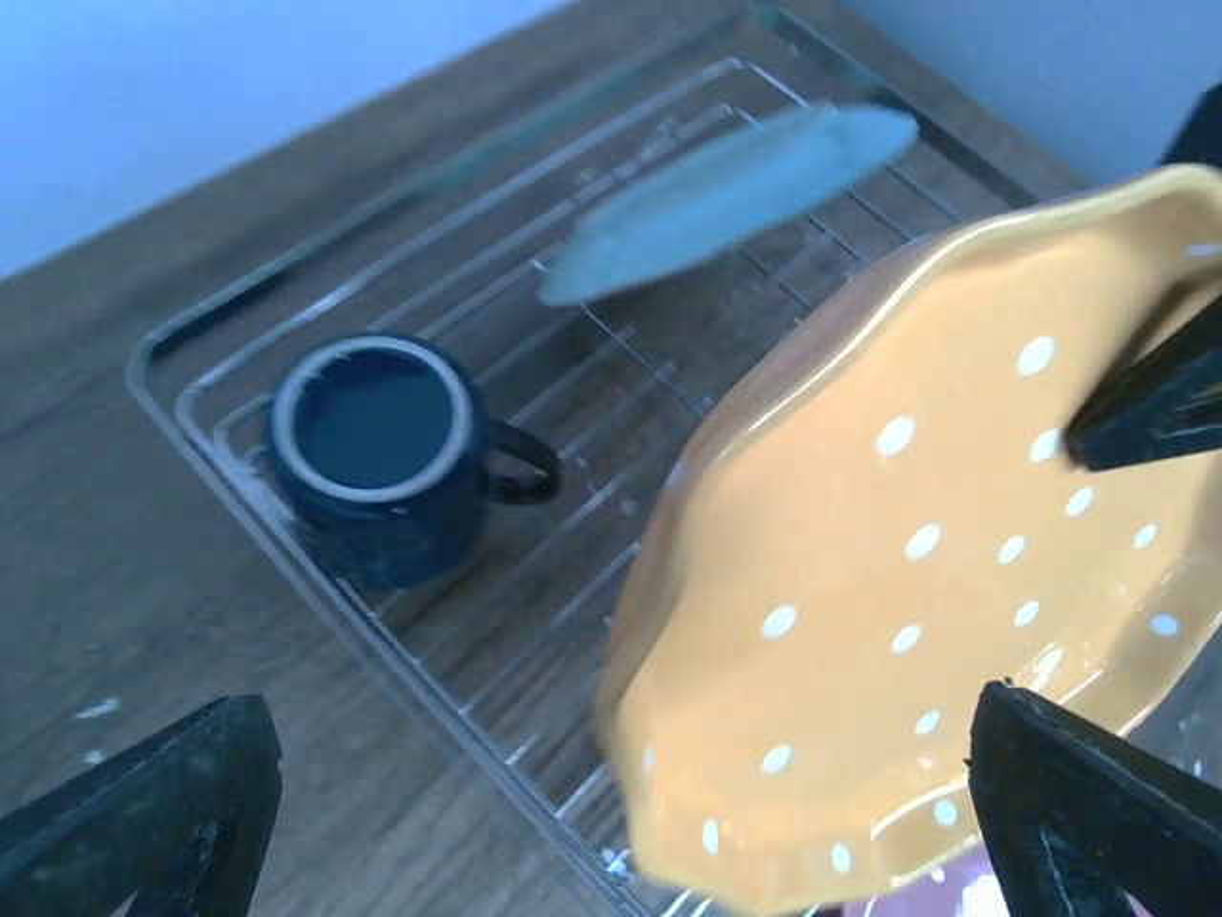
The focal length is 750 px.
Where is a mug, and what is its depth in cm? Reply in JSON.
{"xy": [384, 438], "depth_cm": 28.0}
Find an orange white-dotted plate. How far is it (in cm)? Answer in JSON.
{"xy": [881, 539], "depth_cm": 16.0}
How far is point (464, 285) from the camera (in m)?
0.453
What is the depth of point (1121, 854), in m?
0.067
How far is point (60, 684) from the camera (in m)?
0.325
